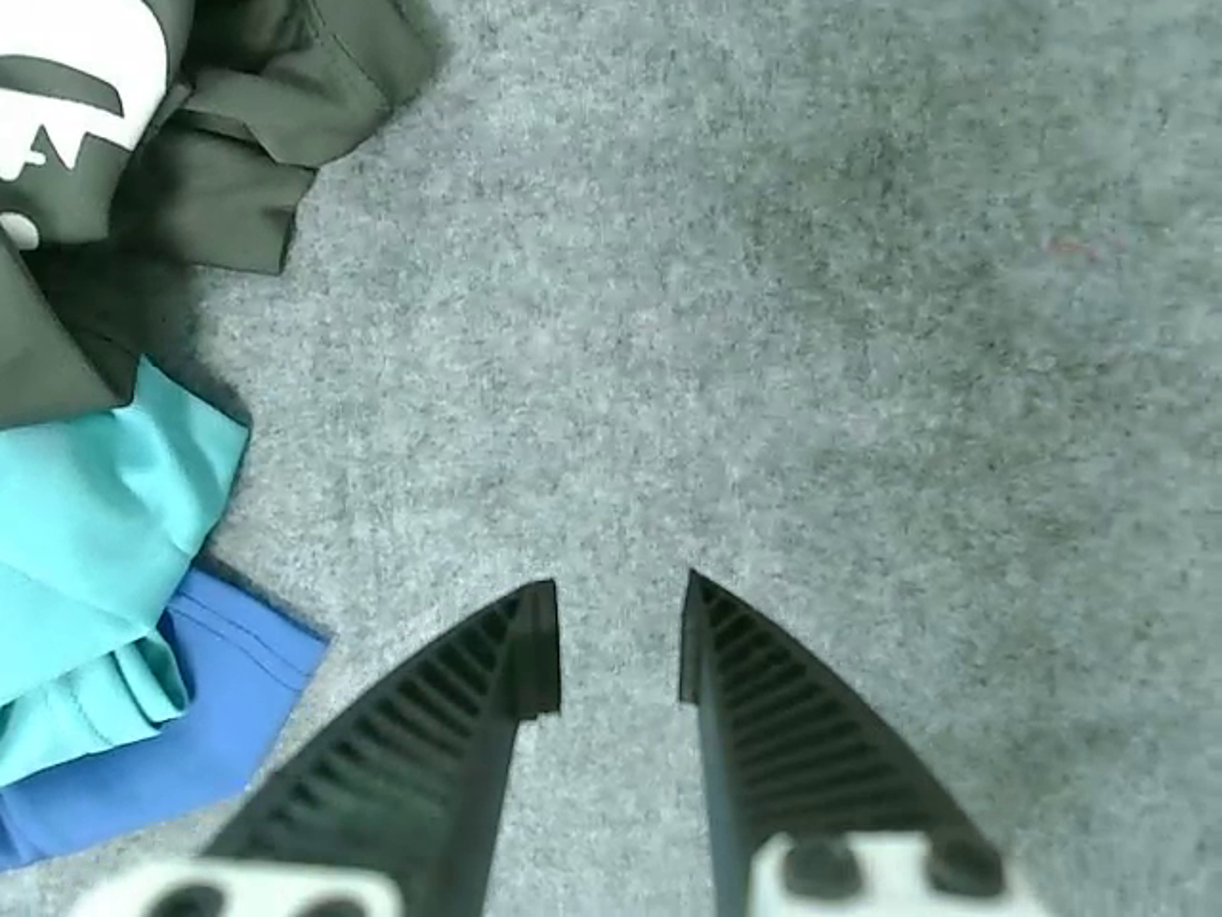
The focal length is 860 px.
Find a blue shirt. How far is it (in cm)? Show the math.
Location: (132, 765)
Edge pixels: (66, 853), (277, 609)
Size in pixels = sqrt((277 - 66)**2 + (853 - 609)**2) = 323 px
Actual size ~ 9.0 cm
Distance = focal length * actual size / size in pixels = 860 * 9.0 / 323 = 24.0 cm
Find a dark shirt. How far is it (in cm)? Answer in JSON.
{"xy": [230, 115], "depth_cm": 20.1}
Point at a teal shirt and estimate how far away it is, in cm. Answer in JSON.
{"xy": [104, 554], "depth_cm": 21.7}
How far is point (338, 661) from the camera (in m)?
0.249
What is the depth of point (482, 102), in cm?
22.1
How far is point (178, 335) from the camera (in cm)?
23.4
